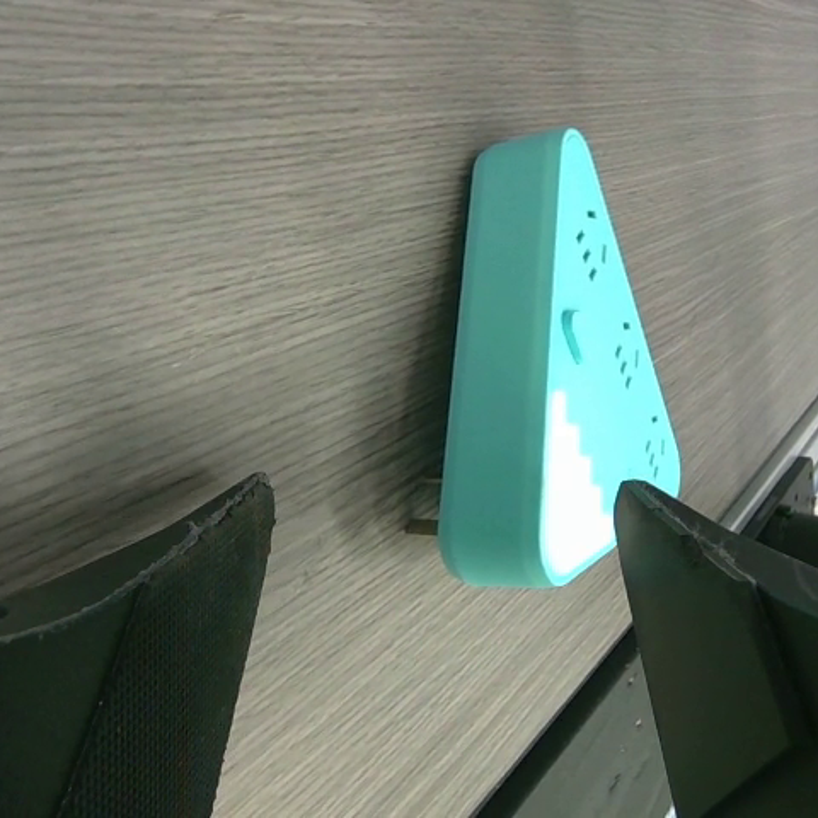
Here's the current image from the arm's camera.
Ignoring sideways offset, the teal triangular socket at pixel [558, 358] is ahead of the fingertips along the gripper's axis by 4.5 centimeters.
I need to move sideways to line up with the teal triangular socket at pixel [558, 358], and the move is 2.9 centimeters right.
